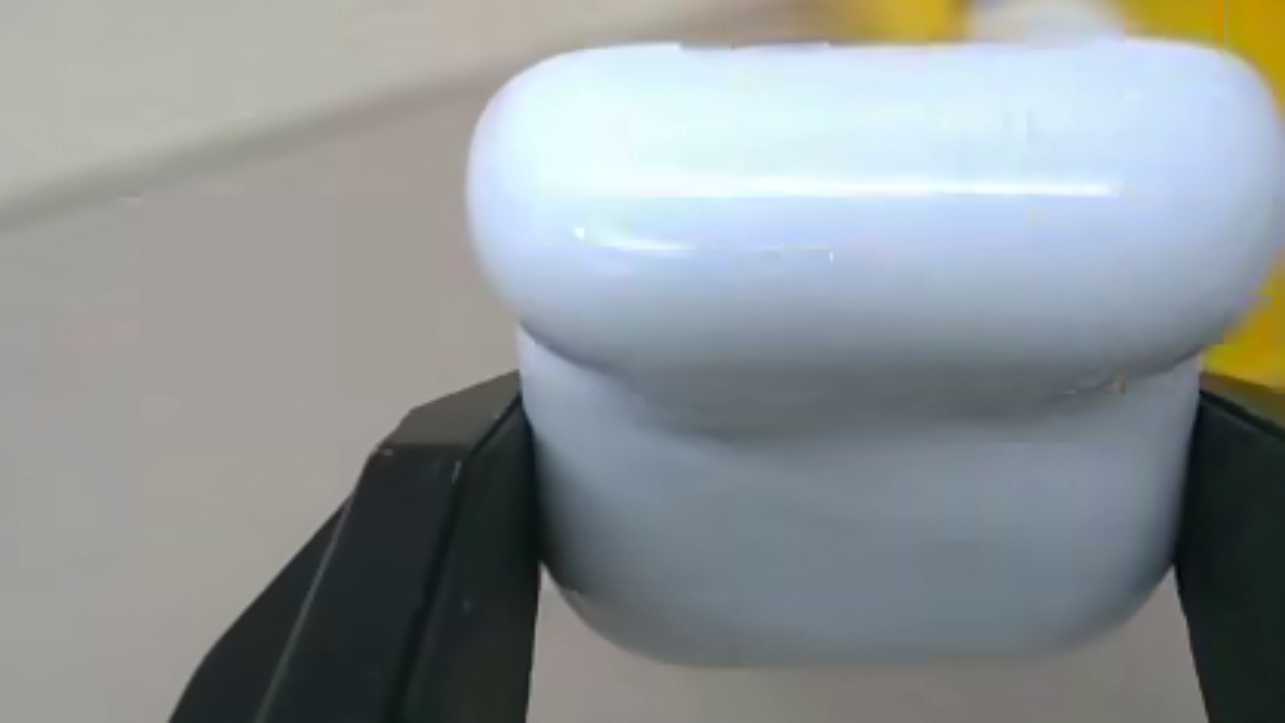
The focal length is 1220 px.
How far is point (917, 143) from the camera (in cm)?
7.1
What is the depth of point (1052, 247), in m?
0.069
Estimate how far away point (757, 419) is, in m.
0.078
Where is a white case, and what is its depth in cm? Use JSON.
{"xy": [880, 346], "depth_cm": 7.2}
